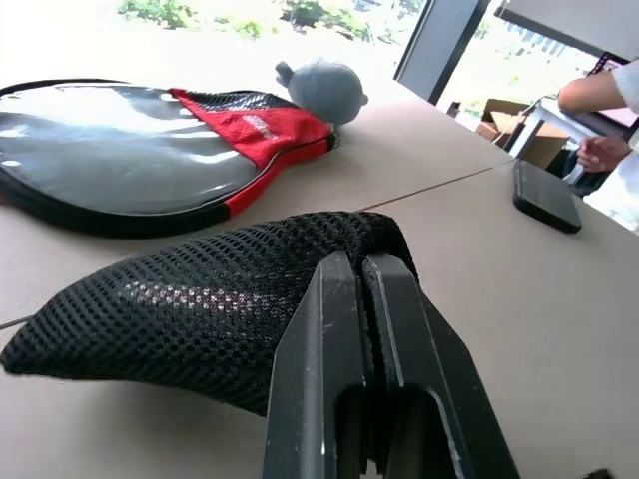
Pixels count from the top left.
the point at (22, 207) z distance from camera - 213 millimetres
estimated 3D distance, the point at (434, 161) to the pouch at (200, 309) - 394 millimetres
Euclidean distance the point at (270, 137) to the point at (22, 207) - 176 millimetres
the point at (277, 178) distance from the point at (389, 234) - 221 millimetres
